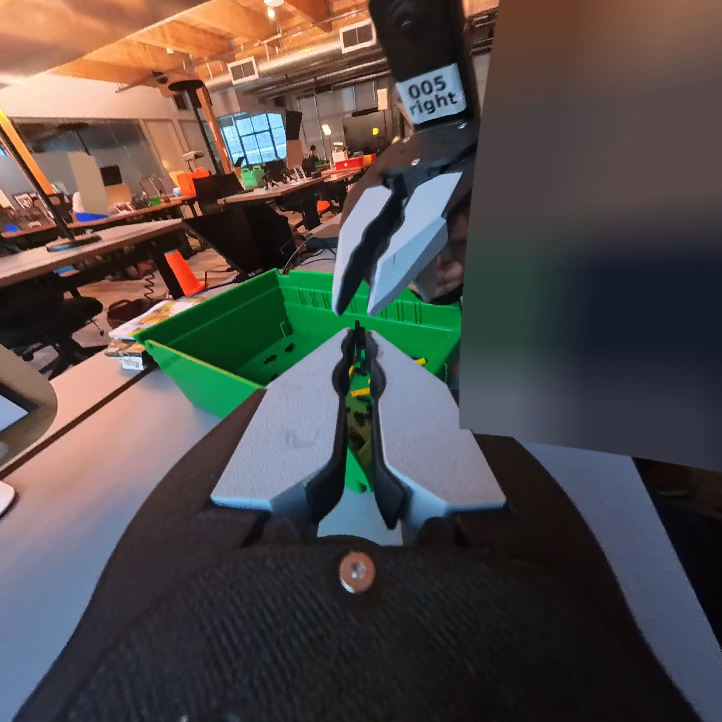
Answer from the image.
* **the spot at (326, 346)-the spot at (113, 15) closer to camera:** the spot at (326, 346)
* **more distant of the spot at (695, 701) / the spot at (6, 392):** the spot at (6, 392)
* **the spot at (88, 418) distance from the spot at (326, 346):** 0.440 metres
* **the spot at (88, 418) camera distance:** 0.389 metres
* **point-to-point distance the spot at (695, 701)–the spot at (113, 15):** 5.847 metres
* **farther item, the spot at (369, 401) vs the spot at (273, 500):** the spot at (369, 401)
